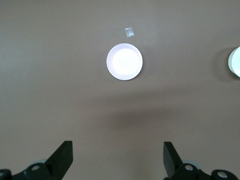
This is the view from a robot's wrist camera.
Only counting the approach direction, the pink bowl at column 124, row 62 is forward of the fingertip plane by 39.0 centimetres.
